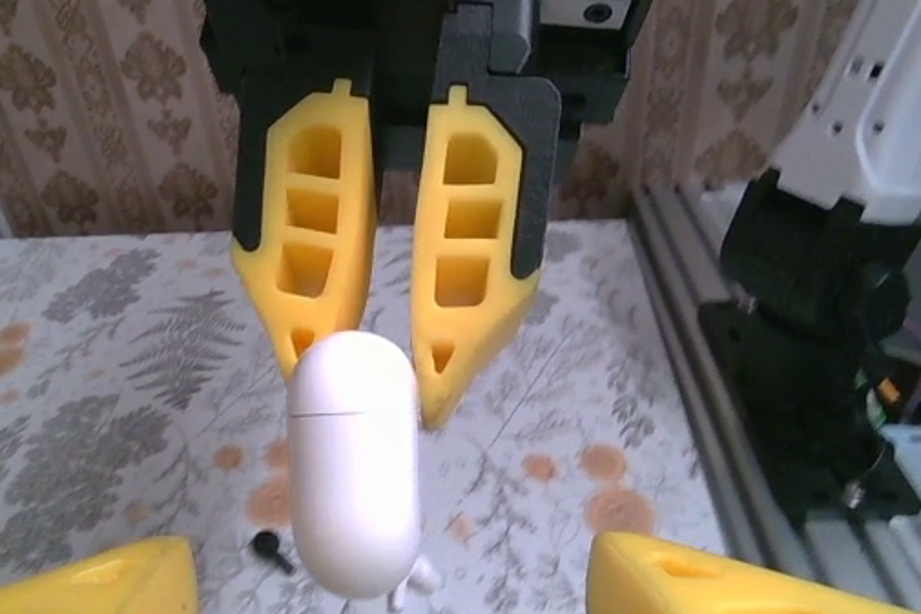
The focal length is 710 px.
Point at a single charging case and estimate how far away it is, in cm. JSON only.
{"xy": [356, 480], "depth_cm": 10.9}
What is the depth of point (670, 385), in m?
0.486
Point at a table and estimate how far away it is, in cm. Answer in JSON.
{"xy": [24, 343], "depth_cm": 61.1}
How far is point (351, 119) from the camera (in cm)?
14.2
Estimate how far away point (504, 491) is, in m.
0.427
